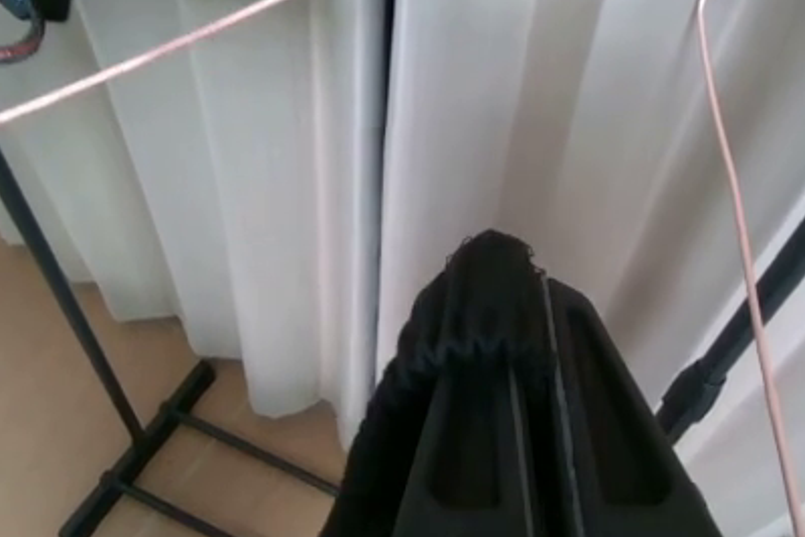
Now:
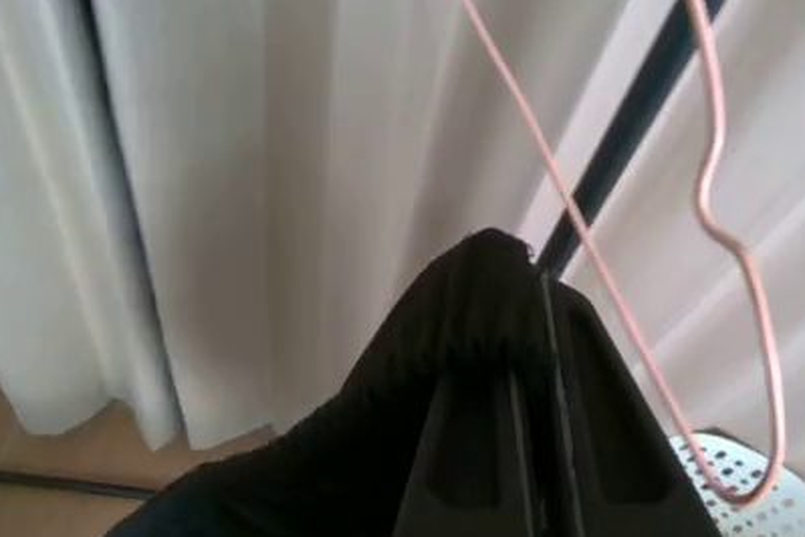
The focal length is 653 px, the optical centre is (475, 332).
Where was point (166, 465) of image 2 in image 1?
hidden
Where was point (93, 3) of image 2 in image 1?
[390, 66]
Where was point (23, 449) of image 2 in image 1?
[247, 420]
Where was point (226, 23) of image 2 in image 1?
[487, 91]
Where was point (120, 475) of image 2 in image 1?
[312, 465]
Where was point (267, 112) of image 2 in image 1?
[505, 170]
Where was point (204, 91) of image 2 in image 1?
[457, 146]
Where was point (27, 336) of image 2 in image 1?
[275, 326]
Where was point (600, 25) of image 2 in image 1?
out of view
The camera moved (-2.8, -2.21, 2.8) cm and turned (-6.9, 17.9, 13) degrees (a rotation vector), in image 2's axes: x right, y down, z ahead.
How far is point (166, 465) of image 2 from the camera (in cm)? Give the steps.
Same point in image 1: hidden, so can't triangulate
Depth ~ 105.9 cm
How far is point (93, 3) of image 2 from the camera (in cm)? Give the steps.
Same point in image 1: (390, 66)
Lens distortion: too large to triangulate
Depth ~ 45.8 cm
